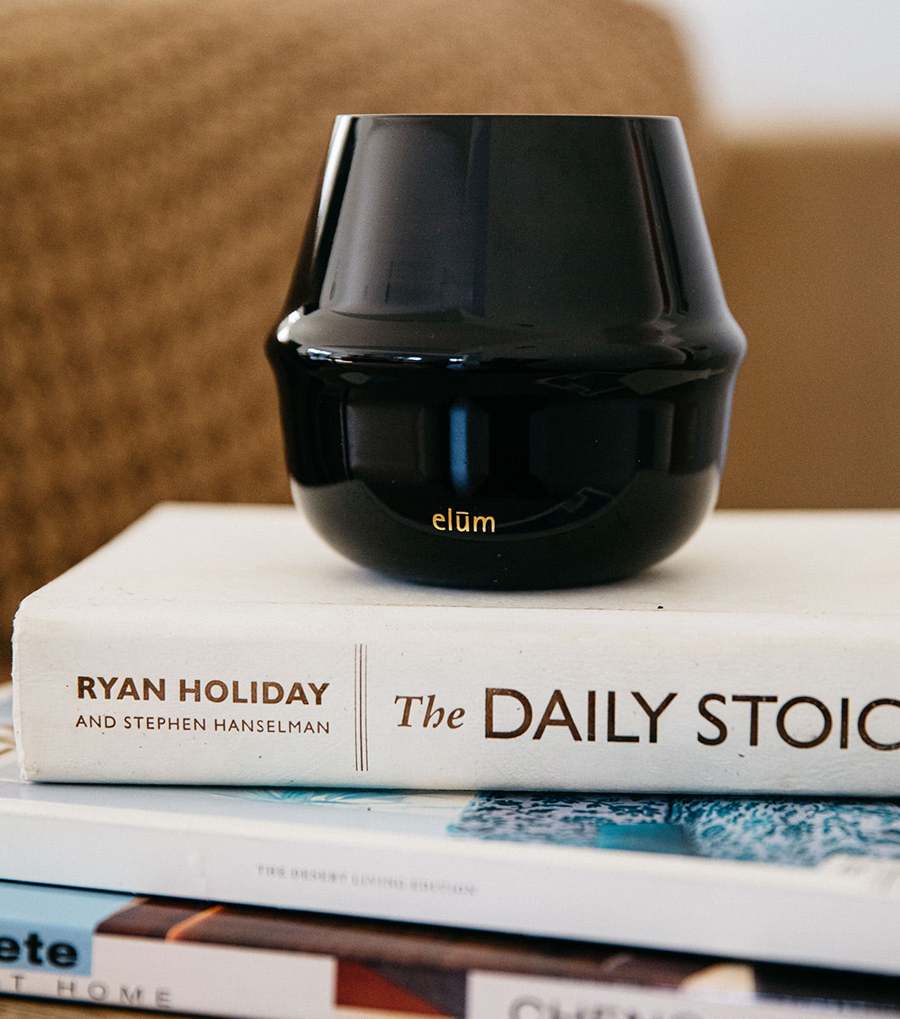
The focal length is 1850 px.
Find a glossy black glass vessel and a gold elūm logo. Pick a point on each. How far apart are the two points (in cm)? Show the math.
Glossy black glass vessel: pixel (508, 351), depth ≈ 34.8 cm
Gold elūm logo: pixel (463, 521), depth ≈ 36.1 cm
Gap in the image plane ≈ 3.3 cm
Depth gap = 36.1 − 34.8 = 1.3 cm
Straight-line distance = √(gap in the image plane² + depth gap²) = √(3.3² + 1.3²) = 3.5 cm
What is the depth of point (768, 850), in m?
0.33
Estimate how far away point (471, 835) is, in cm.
33.7
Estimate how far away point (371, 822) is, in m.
0.34
